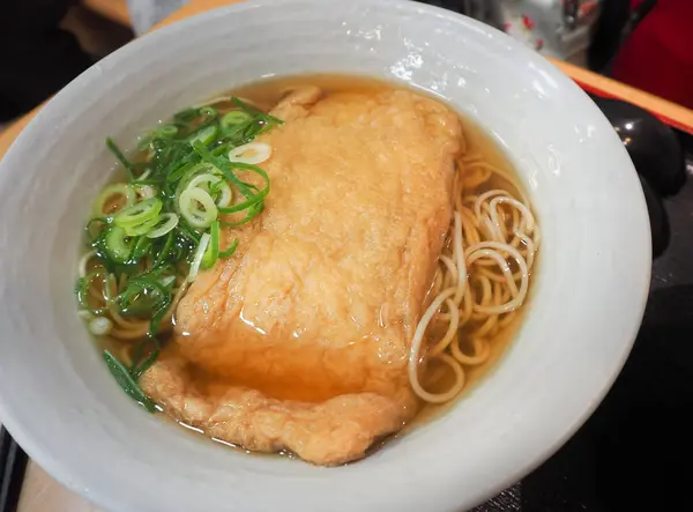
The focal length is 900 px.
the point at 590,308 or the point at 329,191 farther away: the point at 329,191
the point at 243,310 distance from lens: 0.26m
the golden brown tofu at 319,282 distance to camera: 0.26m
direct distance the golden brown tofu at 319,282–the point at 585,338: 0.08m
